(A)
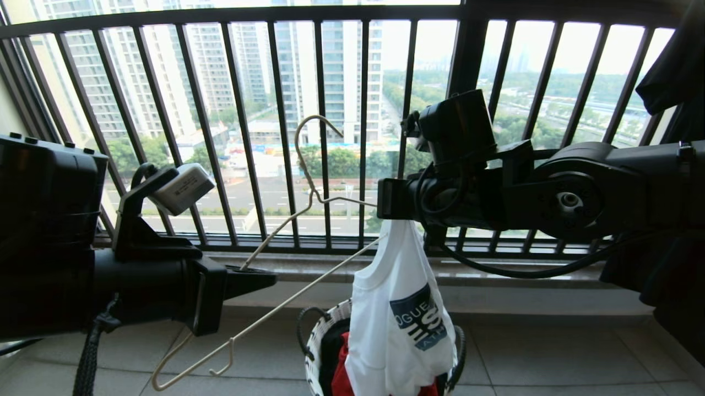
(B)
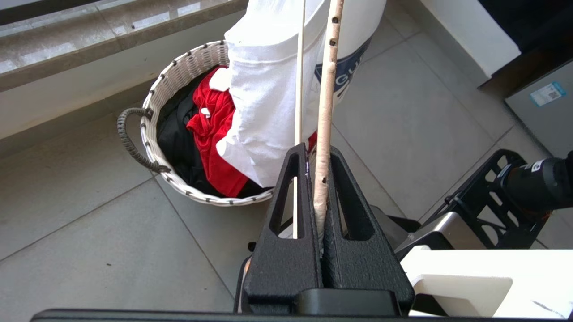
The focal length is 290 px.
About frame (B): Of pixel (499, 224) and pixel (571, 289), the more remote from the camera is pixel (499, 224).
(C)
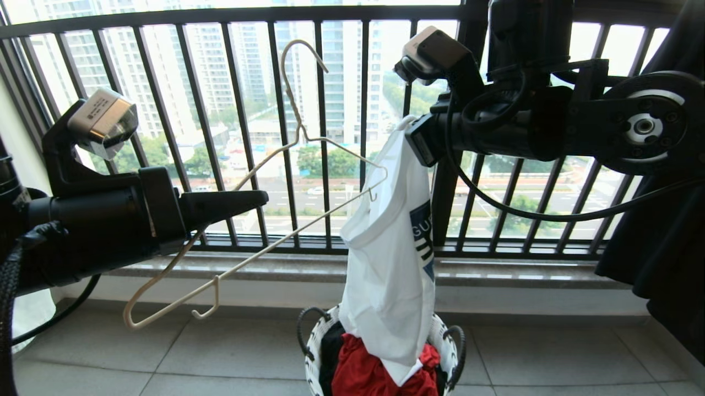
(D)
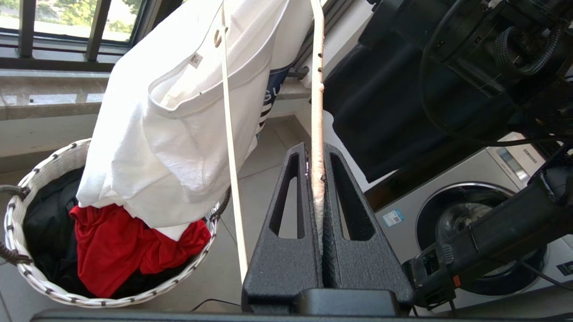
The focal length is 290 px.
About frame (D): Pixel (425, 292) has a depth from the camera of 553 mm.
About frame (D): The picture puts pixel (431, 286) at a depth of 542 mm.
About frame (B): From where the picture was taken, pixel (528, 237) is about 513 mm away.
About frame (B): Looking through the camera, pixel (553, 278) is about 240 mm away.
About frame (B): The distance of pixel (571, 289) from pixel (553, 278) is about 18 mm.
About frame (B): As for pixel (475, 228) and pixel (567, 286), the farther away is pixel (475, 228).
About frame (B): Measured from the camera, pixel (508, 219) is 513 mm away.
